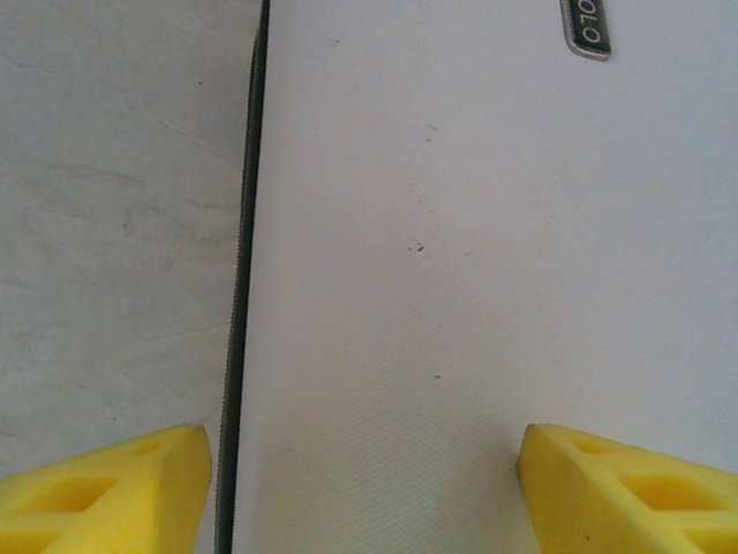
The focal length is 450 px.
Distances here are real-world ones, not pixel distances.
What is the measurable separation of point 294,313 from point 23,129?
0.998 ft

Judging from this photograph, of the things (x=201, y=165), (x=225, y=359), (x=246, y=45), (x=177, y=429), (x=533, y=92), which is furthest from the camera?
(x=246, y=45)

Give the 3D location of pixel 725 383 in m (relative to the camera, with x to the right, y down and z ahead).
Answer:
(0.097, 0.028, 0.120)

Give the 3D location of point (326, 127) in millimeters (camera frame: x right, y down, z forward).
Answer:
(-9, -40, 121)

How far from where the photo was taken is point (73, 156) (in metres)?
0.30

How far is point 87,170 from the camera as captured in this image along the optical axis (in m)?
0.30

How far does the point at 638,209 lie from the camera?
5.20 inches

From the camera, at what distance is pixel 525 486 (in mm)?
91

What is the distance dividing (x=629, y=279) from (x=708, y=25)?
0.346ft

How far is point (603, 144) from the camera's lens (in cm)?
13.5

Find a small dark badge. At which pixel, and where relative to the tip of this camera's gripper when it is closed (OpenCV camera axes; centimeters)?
(586, 29), offset (6.6, -10.9, 4.1)

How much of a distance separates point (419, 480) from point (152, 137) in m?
0.31

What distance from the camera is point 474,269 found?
0.385ft

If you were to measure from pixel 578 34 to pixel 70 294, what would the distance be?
295 millimetres

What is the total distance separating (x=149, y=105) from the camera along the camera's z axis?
1.079ft

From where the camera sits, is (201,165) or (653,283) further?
(201,165)

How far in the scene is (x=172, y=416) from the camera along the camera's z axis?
272mm
